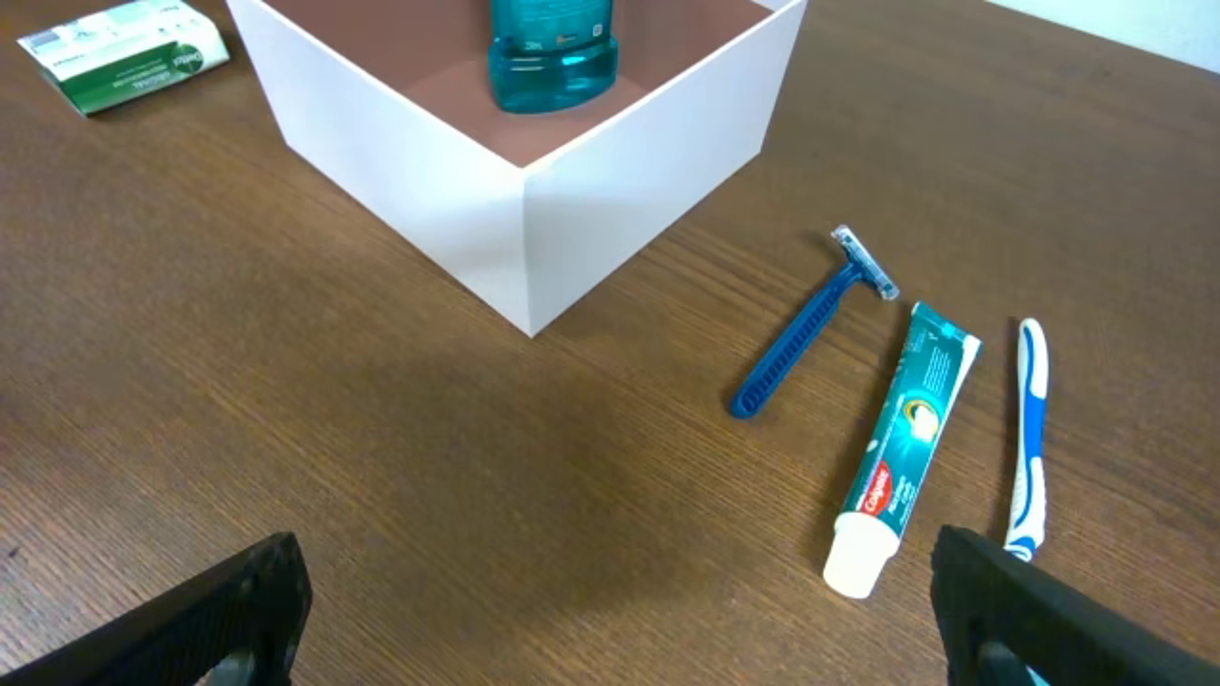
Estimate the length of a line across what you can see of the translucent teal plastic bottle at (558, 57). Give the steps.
Actual size ≈ 7.3 cm
Endpoints: (490, 57), (616, 57)
Size in the image = 616 − 490 = 126 px
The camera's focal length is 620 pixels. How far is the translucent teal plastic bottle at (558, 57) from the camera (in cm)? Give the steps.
Depth = focal length × actual size ÷ size in the image = 620 × 7.3 ÷ 126 = 35.9 cm
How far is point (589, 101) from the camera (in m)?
0.39
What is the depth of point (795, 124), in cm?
38.7
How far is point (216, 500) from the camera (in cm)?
22.7
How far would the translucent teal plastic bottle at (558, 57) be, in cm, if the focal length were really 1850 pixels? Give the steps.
Depth = focal length × actual size ÷ size in the image = 1850 × 7.3 ÷ 126 = 107.2 cm
